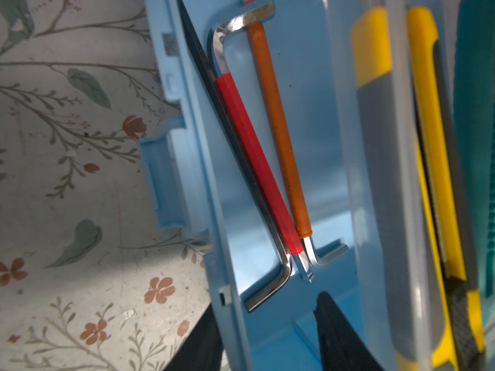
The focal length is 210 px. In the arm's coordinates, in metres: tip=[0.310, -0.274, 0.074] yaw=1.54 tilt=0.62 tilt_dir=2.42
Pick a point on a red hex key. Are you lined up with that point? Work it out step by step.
Red hex key: at (250, 154)
Spot straight below the gripper: (234, 262)
Offset right in the image ~ 0.009 m
Offset up in the image ~ 0.071 m
Image right, in the arm's axes = (cos(yaw), sin(yaw)) = (cos(1.54), sin(1.54)) = (0.031, 1.000)
Image up, in the arm's axes = (-sin(yaw), cos(yaw)) = (-1.000, 0.031)
Move = offset right * image right + offset up * image up = 0.009 * (0.031, 1.000) + 0.071 * (-1.000, 0.031) = (-0.071, 0.011) m
Goal = tip + move = (0.310, -0.274) + (-0.071, 0.011) = (0.239, -0.263) m
Distance to move = sqrt((-0.071)**2 + 0.011**2) = 0.072 m
Lined up (within 0.02 m)? 0.072 >= 0.02, so no
